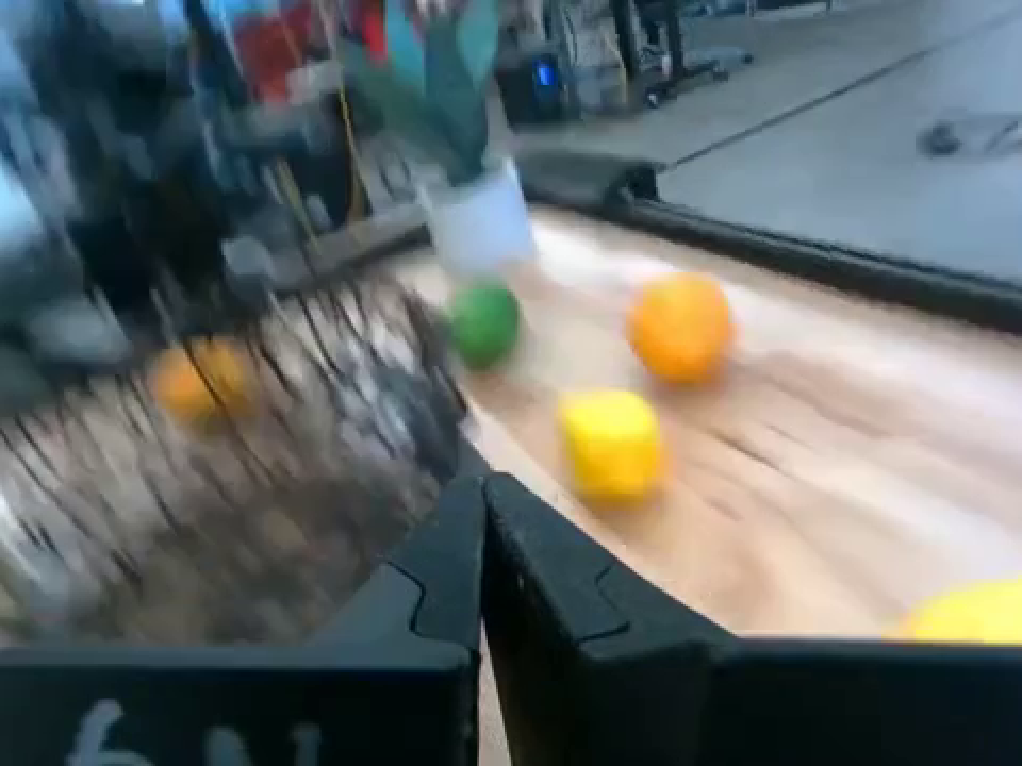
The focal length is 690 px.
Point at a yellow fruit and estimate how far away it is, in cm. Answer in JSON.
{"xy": [610, 428], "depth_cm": 31.0}
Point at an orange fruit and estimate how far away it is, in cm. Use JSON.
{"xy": [682, 330], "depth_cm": 36.8}
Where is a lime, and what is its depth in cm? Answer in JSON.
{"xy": [486, 318], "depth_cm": 46.7}
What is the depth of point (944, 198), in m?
2.31
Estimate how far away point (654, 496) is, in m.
0.32
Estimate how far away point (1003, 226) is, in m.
2.05
